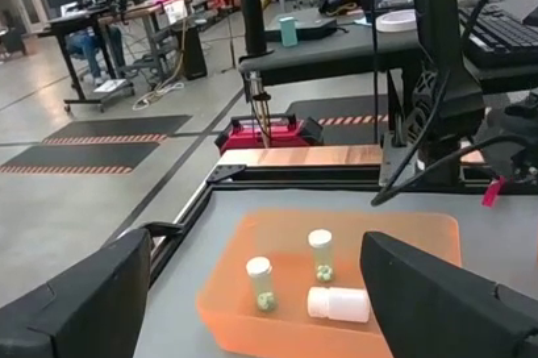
How far are the fingers' ends from the cap seen at 258,266?
Estimated at 37.4 centimeters.
Is the small pale bottle seen at 318,236 left or right of the robot hand?
From what I can see, right.
how far in front of the tool tip is the small pale bottle seen at 318,236, along the approach
Approx. 34.5 centimeters.
